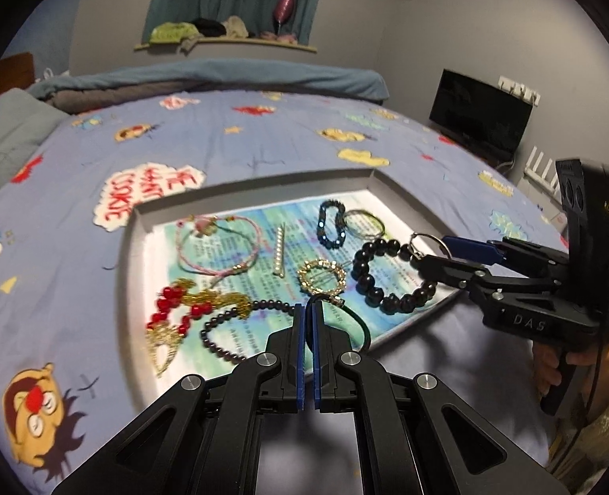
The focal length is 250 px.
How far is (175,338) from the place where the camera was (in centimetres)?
14.3

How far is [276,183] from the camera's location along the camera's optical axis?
0.26 metres

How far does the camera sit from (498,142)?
1.02 metres

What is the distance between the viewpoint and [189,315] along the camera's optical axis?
15.7 centimetres

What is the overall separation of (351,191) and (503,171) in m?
1.43

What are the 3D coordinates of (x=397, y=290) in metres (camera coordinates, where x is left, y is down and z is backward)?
(-0.083, 0.038, -0.206)

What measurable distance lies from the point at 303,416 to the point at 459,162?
742mm

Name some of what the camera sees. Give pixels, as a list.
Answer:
- black cord bracelet (355, 321)
- gold ring bracelet (322, 276)

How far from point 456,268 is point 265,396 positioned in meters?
0.14

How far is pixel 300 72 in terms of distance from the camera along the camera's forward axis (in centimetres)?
92.5

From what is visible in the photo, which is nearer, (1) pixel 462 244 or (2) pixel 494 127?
(1) pixel 462 244

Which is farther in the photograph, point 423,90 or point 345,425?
point 423,90

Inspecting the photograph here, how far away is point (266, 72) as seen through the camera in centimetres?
87.4

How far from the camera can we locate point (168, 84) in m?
0.71

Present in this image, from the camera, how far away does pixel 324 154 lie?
0.41m

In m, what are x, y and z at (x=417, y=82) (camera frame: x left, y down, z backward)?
(-0.931, -1.383, -1.534)

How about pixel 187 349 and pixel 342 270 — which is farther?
pixel 342 270

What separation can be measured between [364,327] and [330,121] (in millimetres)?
601
